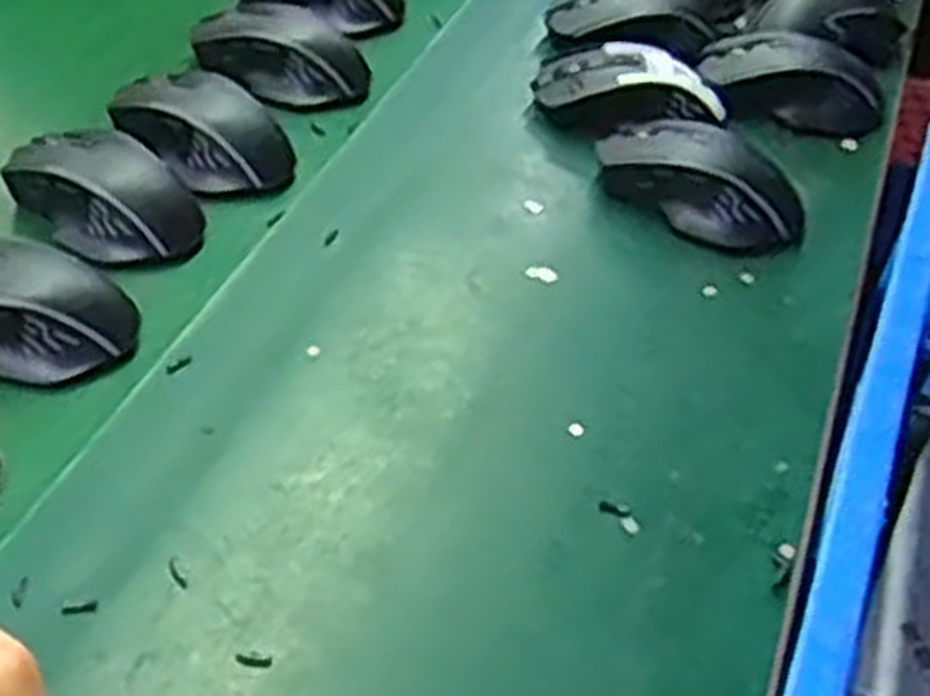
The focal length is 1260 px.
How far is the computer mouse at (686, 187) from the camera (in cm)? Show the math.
Endpoints: (611, 134), (800, 242)
True size ≈ 12.2 cm
Apparent size = √((800 − 611)² + (242 − 134)²) = 218 px
Depth = focal length × true size ÷ apparent size = 1260 × 12.2 ÷ 218 = 70.5 cm
